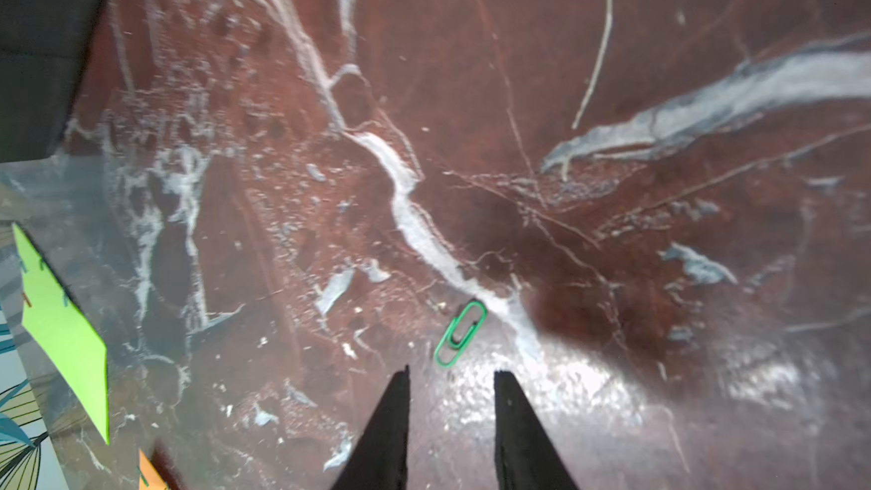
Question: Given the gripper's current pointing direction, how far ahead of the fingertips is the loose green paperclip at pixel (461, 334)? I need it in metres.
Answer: About 0.026m

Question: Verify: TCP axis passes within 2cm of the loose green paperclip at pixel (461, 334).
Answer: Yes

